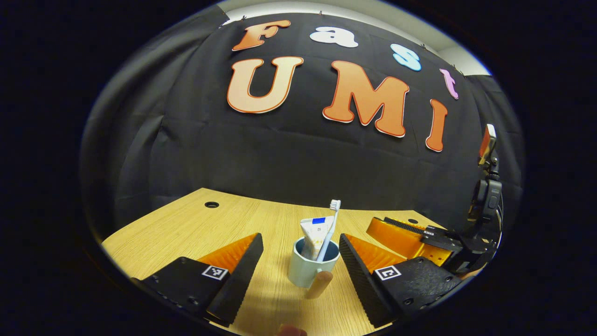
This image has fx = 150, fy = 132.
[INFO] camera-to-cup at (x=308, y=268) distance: 17.1cm
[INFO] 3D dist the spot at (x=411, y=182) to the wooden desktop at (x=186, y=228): 88.5cm
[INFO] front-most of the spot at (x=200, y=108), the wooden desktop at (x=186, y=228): the wooden desktop at (x=186, y=228)
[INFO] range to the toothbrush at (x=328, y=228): 18.1cm
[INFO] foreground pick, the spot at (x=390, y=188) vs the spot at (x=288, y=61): the spot at (x=288, y=61)
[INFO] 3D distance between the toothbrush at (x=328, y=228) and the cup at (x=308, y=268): 7.5cm
